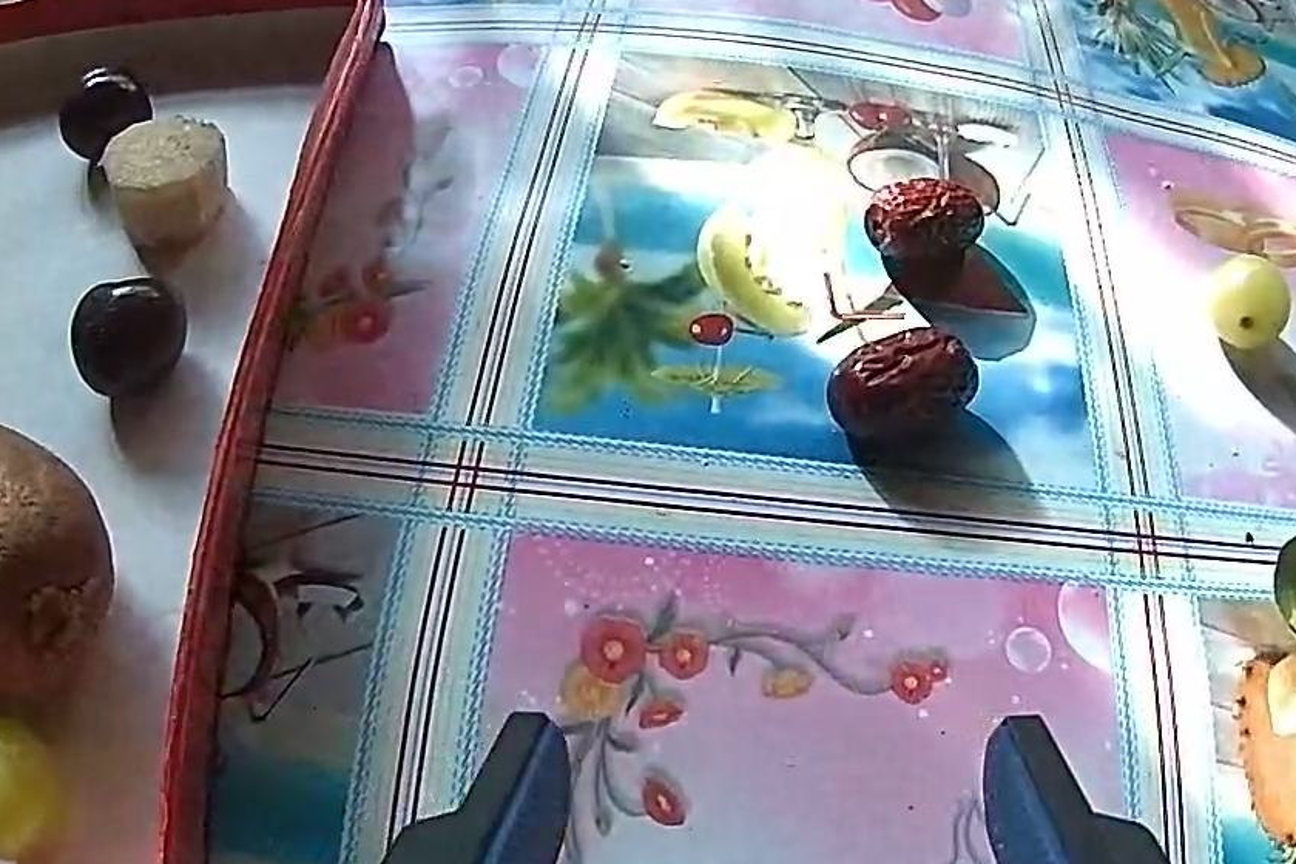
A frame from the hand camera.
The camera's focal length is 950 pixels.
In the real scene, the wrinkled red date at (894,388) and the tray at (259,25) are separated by 215 mm, point to point.
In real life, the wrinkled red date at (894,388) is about 31 mm long.
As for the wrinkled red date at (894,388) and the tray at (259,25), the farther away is the tray.
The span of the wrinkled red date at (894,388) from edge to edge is 21 mm.
